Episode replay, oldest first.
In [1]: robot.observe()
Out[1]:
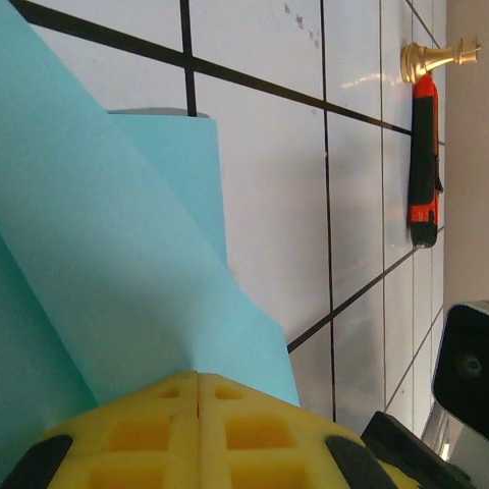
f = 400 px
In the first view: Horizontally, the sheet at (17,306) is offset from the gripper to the left.
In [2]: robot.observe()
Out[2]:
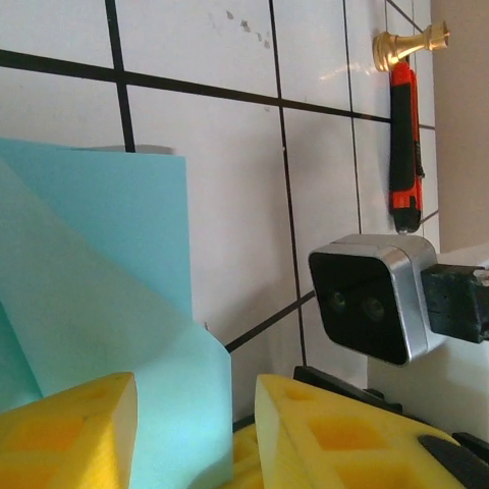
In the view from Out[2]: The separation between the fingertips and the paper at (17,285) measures 48 millimeters.
